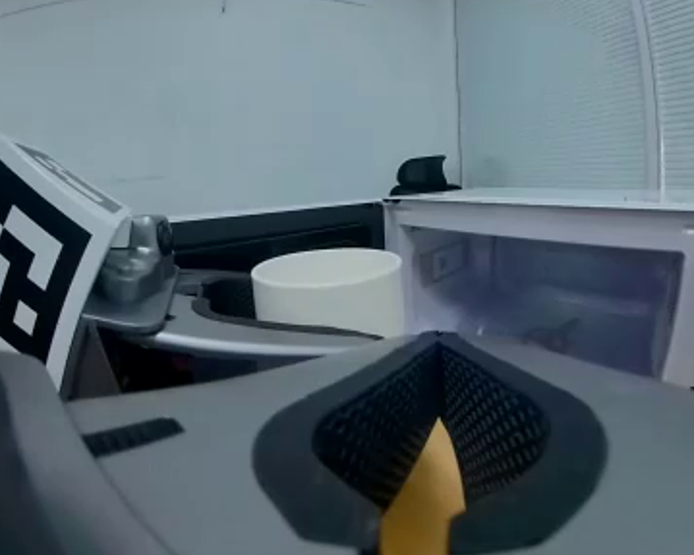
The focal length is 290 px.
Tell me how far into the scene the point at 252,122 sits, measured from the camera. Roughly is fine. approximately 1530mm
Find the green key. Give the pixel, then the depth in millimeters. not found
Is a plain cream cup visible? yes
